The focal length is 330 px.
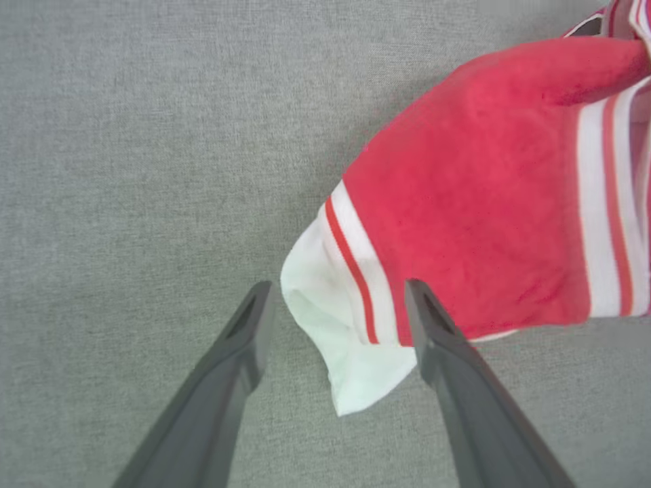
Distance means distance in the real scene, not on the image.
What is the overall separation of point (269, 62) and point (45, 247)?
143 mm

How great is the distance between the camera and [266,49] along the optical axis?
0.595 ft

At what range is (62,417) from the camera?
0.483 ft

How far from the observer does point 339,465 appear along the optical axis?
0.16 meters

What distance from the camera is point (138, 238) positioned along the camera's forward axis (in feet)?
0.53

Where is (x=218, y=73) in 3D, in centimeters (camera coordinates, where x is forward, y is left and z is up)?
(17.5, 5.7, 9.0)

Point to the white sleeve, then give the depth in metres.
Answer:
[326,326], 0.153 metres

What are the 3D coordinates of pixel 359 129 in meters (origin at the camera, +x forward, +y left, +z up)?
(0.182, -0.019, 0.063)

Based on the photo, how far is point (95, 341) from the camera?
6.03 inches

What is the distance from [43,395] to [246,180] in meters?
0.13

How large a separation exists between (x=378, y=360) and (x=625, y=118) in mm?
133

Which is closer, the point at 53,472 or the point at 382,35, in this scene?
the point at 53,472

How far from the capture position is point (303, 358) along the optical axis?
0.533ft

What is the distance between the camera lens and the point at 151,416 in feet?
0.50

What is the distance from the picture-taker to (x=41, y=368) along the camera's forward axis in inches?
5.86

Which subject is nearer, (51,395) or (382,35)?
(51,395)

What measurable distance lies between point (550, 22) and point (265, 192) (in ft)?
0.77
